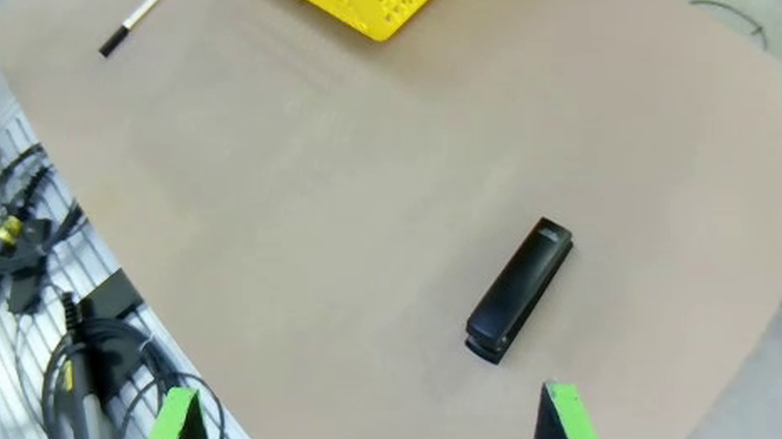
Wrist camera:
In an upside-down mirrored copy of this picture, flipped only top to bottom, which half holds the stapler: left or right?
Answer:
right
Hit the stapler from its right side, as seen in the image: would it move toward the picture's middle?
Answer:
yes
